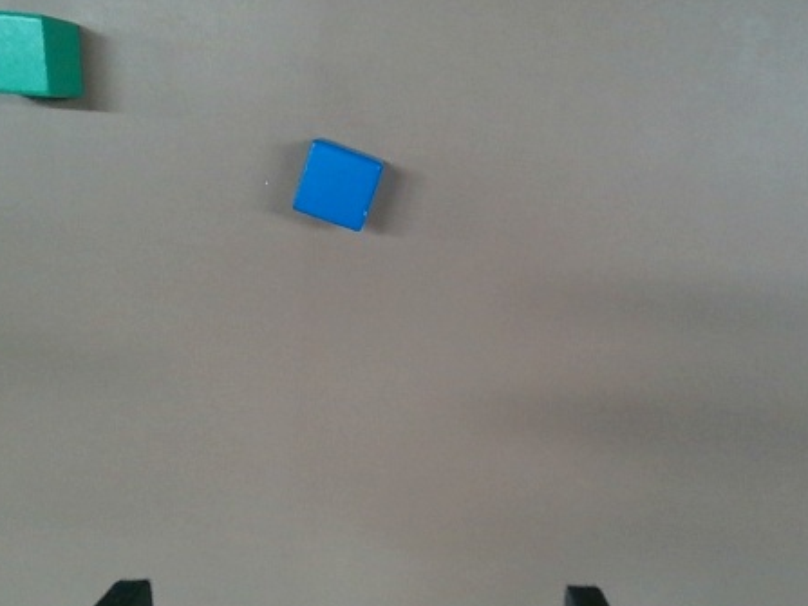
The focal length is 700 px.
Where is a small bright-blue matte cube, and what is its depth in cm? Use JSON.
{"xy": [338, 181], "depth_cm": 47.4}
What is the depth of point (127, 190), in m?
0.519
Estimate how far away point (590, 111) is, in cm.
50.3
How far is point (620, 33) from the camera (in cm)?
48.6
